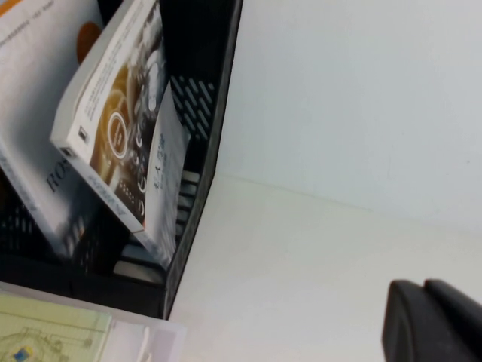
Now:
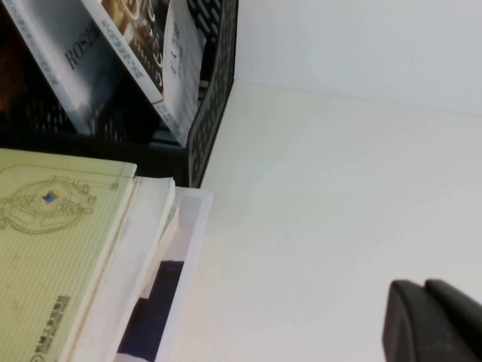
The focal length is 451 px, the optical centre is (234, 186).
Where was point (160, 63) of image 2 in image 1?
[143, 189]
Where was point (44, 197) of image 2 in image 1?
[15, 356]
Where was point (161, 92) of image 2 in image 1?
[142, 222]
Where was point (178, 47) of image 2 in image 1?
[163, 156]
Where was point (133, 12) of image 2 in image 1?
[121, 151]
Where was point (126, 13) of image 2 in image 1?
[114, 157]
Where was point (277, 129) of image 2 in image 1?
[254, 234]
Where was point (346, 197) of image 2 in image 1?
[317, 318]
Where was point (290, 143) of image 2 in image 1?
[266, 251]
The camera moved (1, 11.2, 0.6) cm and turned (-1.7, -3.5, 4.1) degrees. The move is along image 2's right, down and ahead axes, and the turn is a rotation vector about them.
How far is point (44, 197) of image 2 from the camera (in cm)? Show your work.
Same point in image 1: (15, 356)
Lens distortion: small
Corrected for the turn = (15, 356) rotated by (1.7, 3.5, -4.1) degrees = (62, 350)
Parallax in y = 350 - 197 = 153 px
Pixels from centre = 350 - 186 = 164 px
Depth = (focal length × move down - pixels from centre × move ahead) / parallax = (451 × 11.2 - 164 × 0.6) / 153 = (5051.2 - 98.4) / 153 = 4952.8 / 153 = 32.4 cm
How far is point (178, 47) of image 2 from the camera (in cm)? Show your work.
Same point in image 1: (163, 156)
Lens distortion: small
Corrected for the turn = (163, 156) rotated by (1.7, 3.5, -4.1) degrees = (188, 147)
Parallax in y = 147 - 47 = 100 px
Pixels from centre = 147 - 186 = -39 px
Depth = (focal length × move down - pixels from centre × move ahead) / parallax = (451 × 11.2 - (-39) × 0.6) / 100 = (5051.2 - (-23.4)) / 100 = 5074.6 / 100 = 50.7 cm
